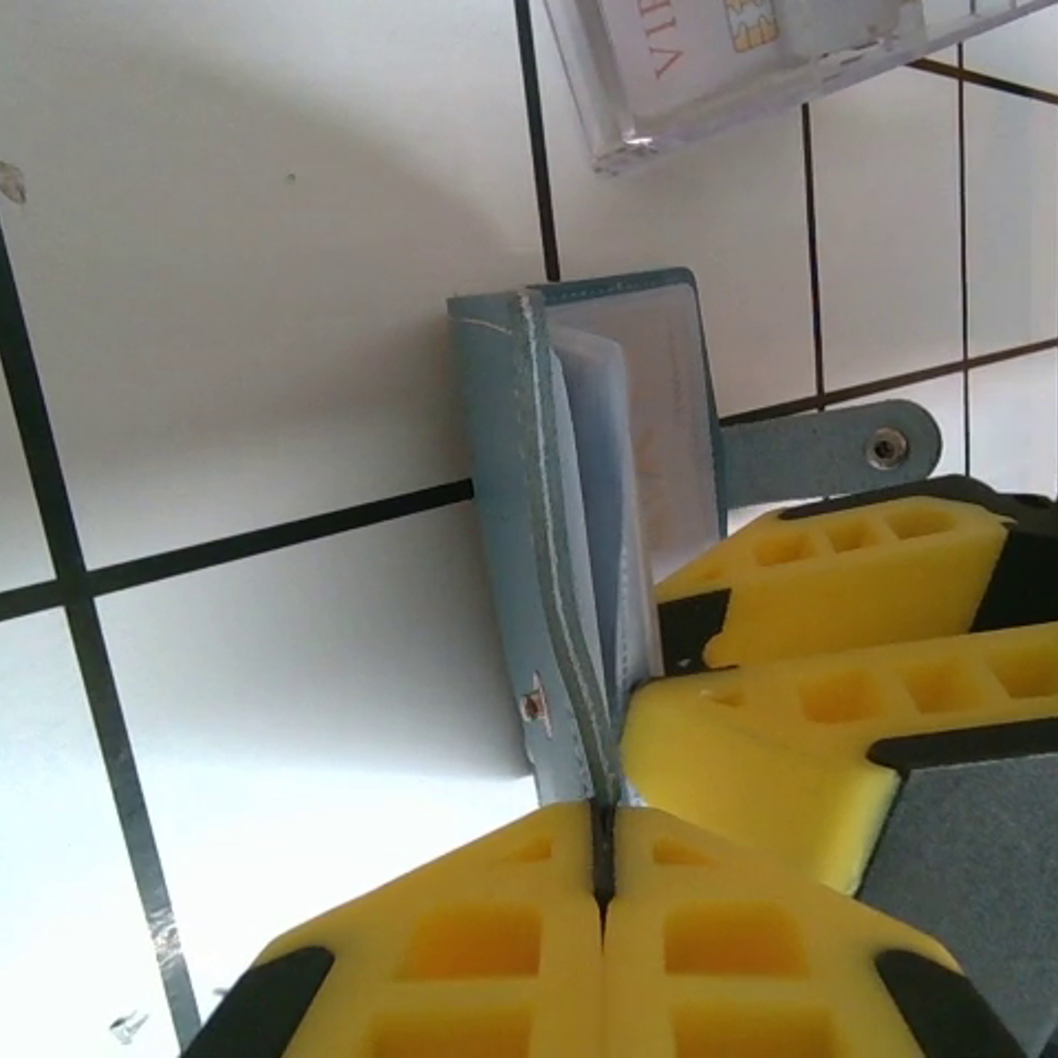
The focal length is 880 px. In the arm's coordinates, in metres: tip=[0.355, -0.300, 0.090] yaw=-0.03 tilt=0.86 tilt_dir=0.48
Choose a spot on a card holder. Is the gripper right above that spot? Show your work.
Card holder: pixel (578, 508)
Spot straight below the gripper: (276, 709)
Error right in the image ≈ -0.003 m
Error up in the image ≈ 0.037 m
Image right, in the arm's axes = (cos(yaw), sin(yaw)) = (cos(-0.03), sin(-0.03)) = (1.000, -0.030)
Image up, in the arm's axes = (-sin(yaw), cos(yaw)) = (0.030, 1.000)
Move = error right × image right + error up × image up = -0.003 × (1.000, -0.030) + 0.037 × (0.030, 1.000) = (-0.002, 0.037) m
Goal = tip + move = (0.355, -0.300) + (-0.002, 0.037) = (0.353, -0.263) m
Length of the move = √((-0.002)² + 0.037²) = 0.037 m
Lined up (within 0.02 m)? 0.037 ≥ 0.02, so no
